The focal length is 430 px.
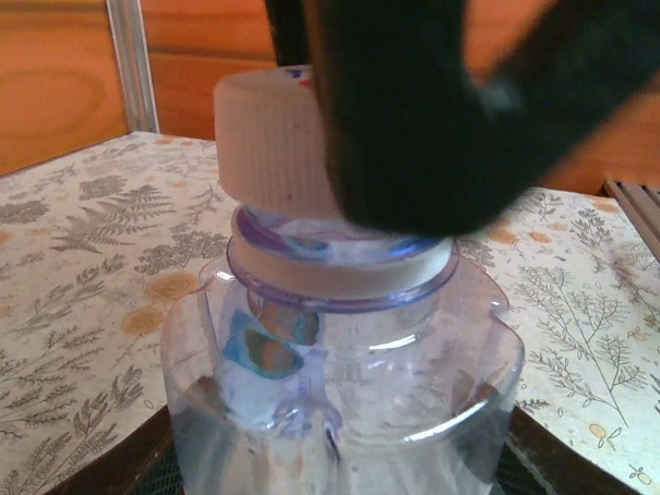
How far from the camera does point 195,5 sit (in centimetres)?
62.3

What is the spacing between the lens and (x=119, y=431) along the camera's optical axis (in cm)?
21.7

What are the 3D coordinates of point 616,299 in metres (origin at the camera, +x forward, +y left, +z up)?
(0.337, -0.229, -0.041)

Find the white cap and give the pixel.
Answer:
(271, 135)

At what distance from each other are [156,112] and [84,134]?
4.95 inches

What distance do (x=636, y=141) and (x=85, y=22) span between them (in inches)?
30.71

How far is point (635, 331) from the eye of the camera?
30.2 centimetres

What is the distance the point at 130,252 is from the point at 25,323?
0.331ft

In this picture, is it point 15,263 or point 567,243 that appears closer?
point 15,263

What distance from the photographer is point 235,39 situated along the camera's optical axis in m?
0.626

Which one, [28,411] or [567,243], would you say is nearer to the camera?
[28,411]

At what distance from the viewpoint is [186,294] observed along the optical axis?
12.59 inches

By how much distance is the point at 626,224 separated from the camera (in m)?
0.460

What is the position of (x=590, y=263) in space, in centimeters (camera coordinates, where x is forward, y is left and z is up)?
(38.5, -23.8, -1.4)

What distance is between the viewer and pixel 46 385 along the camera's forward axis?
241 millimetres

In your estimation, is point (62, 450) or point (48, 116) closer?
point (62, 450)

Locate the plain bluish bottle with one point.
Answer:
(342, 386)

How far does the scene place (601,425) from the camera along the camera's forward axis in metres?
0.232

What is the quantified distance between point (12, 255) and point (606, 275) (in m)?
0.509
